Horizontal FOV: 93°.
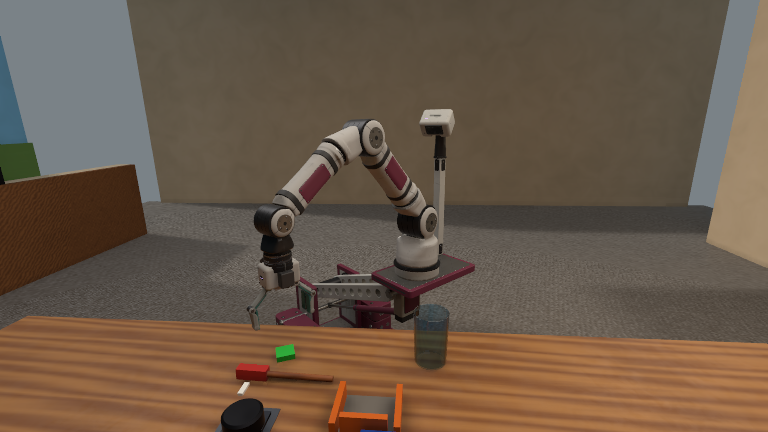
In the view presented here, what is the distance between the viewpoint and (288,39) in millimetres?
5384

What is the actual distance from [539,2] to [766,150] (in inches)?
124.83

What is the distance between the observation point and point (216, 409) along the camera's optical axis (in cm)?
74.5

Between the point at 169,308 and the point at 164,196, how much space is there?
424.3 centimetres

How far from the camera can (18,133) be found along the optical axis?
3.388 metres

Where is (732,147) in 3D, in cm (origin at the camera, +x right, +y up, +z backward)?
(345.4, 67.9, -361.9)

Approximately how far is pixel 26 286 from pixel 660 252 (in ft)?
19.058

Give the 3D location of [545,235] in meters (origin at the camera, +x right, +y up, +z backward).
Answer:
(1.871, -0.226, -4.230)

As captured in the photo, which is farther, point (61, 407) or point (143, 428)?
point (61, 407)

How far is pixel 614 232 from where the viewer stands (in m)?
4.308

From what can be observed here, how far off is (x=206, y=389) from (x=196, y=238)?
392.6 cm

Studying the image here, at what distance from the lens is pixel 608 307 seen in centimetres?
261.2

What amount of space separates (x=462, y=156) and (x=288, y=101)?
2802 millimetres

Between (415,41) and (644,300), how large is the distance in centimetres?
429.2

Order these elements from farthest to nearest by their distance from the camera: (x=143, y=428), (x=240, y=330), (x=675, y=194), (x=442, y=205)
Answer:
1. (x=675, y=194)
2. (x=442, y=205)
3. (x=240, y=330)
4. (x=143, y=428)

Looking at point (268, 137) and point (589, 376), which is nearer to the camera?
point (589, 376)

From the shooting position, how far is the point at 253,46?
545.2cm

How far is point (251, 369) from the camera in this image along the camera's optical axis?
0.822m

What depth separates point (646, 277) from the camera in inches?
121.73

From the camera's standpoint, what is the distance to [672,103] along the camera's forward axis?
515.7cm

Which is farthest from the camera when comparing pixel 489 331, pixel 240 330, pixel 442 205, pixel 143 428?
pixel 489 331

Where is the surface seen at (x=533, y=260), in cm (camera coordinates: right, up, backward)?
(143.0, -42.6, -349.2)

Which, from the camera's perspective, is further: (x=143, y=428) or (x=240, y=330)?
(x=240, y=330)
